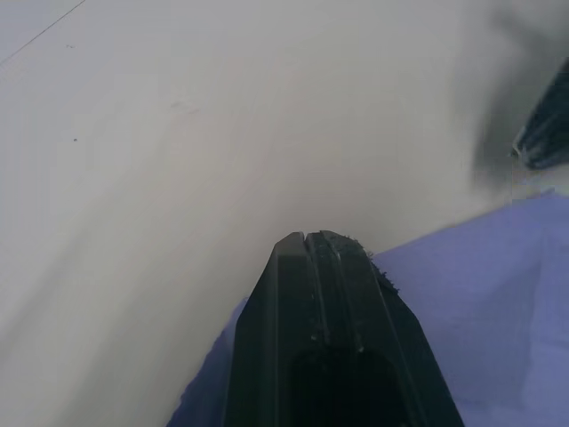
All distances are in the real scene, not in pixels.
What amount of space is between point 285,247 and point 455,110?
0.08 m

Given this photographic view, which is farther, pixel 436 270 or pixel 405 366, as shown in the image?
pixel 436 270

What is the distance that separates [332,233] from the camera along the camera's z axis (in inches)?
3.30

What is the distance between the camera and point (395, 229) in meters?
0.10

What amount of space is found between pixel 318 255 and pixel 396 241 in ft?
0.12

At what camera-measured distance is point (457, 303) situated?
86mm

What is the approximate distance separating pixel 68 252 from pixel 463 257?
11.5 centimetres

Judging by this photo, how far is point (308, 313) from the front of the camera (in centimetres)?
6.0

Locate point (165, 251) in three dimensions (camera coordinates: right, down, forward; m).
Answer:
(-0.035, 0.011, 0.104)

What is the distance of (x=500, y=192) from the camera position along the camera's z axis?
101 millimetres

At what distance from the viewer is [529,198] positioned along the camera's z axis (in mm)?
99

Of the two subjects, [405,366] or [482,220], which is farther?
[482,220]

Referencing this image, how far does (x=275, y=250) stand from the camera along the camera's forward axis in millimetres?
79

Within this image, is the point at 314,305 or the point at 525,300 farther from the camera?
the point at 525,300

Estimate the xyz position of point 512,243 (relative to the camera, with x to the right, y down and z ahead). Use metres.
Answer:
(0.062, 0.008, 0.094)

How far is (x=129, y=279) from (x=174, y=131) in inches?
2.26

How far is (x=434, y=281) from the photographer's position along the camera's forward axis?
8.9 centimetres

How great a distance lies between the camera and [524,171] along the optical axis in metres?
0.10

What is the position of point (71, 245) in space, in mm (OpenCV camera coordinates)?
(-66, 10, 107)

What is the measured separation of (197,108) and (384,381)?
11.4 cm
